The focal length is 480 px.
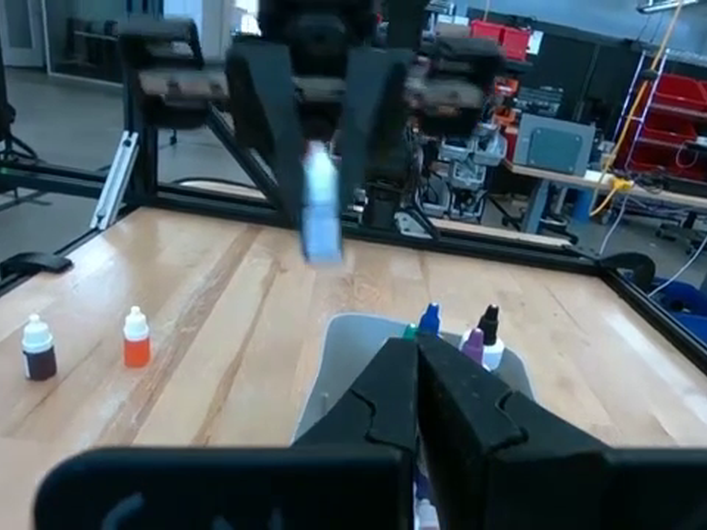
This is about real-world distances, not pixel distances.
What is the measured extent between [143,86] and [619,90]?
4.817 meters

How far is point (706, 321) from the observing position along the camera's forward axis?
2223mm

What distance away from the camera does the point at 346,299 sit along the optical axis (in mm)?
544

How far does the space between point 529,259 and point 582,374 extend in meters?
0.297

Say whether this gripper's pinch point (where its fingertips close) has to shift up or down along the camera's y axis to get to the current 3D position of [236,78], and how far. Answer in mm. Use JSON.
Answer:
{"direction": "up", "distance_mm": 105}

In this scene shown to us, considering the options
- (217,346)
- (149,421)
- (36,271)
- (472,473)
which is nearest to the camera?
(472,473)

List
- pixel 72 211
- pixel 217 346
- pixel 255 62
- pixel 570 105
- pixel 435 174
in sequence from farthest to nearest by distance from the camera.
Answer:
pixel 570 105 > pixel 72 211 > pixel 435 174 > pixel 217 346 > pixel 255 62

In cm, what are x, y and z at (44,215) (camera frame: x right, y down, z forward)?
(-172.1, -27.5, 269.7)

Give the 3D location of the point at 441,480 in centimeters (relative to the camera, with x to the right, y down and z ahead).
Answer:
(1.5, 3.7, 8.1)

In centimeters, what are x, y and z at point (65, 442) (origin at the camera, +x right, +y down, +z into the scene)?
(-18.2, 11.2, 30.5)

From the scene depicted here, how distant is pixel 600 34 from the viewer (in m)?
3.962

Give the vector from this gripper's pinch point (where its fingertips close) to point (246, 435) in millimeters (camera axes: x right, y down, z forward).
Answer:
(-88, 100, 225)

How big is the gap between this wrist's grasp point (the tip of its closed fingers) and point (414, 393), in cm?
3.5

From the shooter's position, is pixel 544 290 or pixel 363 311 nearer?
pixel 363 311

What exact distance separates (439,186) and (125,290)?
75.59 inches

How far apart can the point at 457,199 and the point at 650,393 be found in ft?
6.163

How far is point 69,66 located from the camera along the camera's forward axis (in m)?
4.613

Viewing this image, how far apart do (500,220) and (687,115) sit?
5.592 ft

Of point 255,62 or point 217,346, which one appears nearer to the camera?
point 255,62

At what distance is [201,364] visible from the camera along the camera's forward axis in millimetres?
398

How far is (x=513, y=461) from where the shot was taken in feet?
0.177

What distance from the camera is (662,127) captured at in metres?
3.559

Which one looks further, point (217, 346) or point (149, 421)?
point (217, 346)

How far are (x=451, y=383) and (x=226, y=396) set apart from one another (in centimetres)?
32.0

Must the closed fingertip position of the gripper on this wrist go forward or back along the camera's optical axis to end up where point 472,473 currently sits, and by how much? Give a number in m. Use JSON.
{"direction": "back", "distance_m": 0.043}

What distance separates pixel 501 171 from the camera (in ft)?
8.012

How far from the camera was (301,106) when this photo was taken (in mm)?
245
